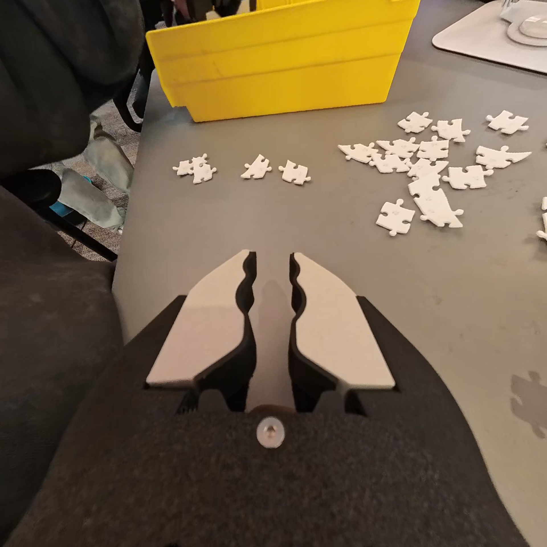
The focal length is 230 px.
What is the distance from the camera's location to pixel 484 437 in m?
0.13

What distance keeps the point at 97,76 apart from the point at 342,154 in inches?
12.02

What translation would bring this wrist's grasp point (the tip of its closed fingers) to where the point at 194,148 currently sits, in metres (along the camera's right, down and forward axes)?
(-0.106, -0.159, 0.169)

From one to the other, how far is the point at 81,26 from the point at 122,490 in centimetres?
39.6

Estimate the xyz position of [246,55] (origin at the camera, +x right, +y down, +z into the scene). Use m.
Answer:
(-0.031, -0.245, 0.258)

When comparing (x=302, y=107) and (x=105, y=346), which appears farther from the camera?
(x=302, y=107)

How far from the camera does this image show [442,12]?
0.38 metres

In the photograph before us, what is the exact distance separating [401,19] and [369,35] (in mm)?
28

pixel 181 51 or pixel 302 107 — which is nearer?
pixel 181 51

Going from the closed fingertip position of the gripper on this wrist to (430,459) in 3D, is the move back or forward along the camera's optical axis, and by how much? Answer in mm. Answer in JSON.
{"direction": "back", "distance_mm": 97}

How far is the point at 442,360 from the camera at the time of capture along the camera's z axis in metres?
0.15

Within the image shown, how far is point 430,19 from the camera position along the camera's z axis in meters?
0.37

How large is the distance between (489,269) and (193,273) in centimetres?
24.5

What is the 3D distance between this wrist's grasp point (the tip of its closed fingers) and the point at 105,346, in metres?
0.15

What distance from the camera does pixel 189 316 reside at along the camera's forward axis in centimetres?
8.3

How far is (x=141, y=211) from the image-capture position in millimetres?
270

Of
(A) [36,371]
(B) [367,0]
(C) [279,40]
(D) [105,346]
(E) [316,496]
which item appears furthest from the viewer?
(C) [279,40]

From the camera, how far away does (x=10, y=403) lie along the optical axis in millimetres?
128

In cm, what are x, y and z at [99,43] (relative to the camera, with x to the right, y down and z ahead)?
(-19.3, -25.5, 25.4)

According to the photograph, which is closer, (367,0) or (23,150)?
(367,0)

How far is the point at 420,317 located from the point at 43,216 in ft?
2.42

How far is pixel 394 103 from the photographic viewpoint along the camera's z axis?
0.29m

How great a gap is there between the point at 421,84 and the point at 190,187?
32.5 centimetres

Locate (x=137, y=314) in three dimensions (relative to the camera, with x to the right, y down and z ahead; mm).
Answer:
(-122, 37, 206)

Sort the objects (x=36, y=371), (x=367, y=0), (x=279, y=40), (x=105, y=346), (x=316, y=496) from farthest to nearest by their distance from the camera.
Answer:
1. (x=279, y=40)
2. (x=367, y=0)
3. (x=105, y=346)
4. (x=36, y=371)
5. (x=316, y=496)

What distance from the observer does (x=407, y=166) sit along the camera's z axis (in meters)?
0.23

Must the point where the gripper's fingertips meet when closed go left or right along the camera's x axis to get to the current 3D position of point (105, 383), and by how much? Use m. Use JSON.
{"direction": "left", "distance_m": 0.044}
